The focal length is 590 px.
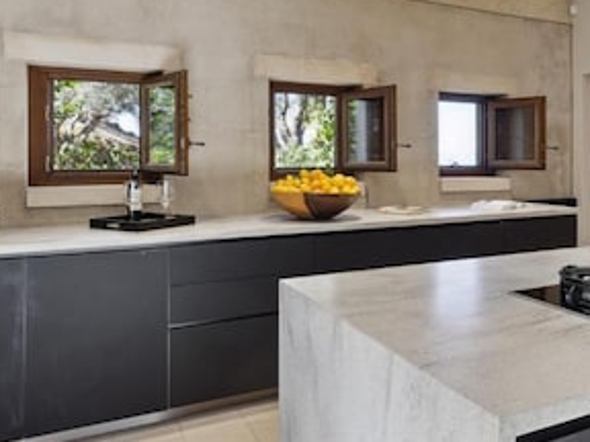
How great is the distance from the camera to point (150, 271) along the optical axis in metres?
3.02

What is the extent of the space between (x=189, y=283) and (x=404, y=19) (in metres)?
2.75

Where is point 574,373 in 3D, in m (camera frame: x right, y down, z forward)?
(0.50, 0.27, 1.00)

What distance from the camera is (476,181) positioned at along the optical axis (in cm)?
488

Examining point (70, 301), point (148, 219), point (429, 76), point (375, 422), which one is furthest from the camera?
point (429, 76)

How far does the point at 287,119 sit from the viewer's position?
425 centimetres

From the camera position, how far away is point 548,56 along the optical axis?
508 centimetres

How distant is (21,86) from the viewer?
3.52m

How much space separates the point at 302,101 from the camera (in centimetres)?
428

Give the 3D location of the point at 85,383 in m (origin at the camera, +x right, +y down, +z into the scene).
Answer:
(-0.93, 0.73, 2.97)

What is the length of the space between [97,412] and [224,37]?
2.35 meters

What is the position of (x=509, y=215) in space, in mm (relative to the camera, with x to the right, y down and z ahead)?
(1480, -36, 3870)

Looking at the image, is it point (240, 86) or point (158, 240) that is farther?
point (240, 86)

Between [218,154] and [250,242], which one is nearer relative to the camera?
[250,242]

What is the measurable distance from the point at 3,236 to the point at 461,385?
2766mm

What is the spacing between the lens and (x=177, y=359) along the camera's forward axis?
3.12 metres

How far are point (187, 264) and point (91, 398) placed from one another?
2.36 feet

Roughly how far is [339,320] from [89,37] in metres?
2.88

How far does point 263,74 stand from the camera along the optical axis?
4.04 metres

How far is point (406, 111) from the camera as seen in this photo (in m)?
4.61

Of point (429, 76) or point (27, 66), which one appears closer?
point (27, 66)

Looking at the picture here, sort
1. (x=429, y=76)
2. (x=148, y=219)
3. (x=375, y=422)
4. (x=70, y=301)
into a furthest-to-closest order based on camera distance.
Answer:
1. (x=429, y=76)
2. (x=148, y=219)
3. (x=70, y=301)
4. (x=375, y=422)

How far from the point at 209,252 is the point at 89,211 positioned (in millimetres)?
1040
